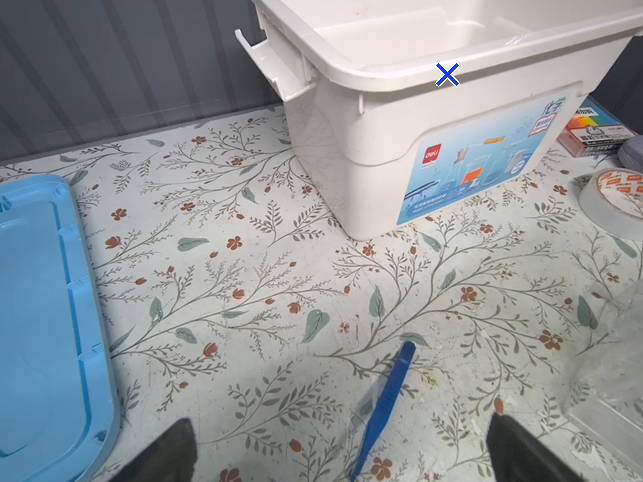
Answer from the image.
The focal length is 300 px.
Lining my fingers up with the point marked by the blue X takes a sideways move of 3 inches to the right.
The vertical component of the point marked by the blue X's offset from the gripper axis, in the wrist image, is 4 inches up.
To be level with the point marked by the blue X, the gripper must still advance 6 inches.
